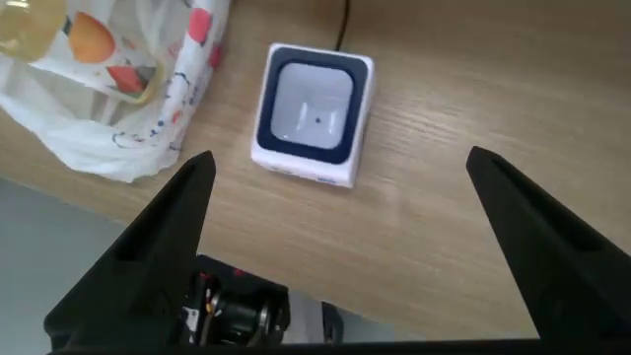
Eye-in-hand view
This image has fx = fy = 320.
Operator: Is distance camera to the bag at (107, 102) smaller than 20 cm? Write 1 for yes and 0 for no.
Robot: 0
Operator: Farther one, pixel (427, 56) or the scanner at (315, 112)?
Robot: Pixel (427, 56)
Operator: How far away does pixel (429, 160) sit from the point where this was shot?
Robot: Around 32.3 cm
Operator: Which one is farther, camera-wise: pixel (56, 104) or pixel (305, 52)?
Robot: Pixel (56, 104)
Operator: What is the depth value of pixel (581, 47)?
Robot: Around 31.3 cm
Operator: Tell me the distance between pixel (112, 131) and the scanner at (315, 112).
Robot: Around 18.4 cm
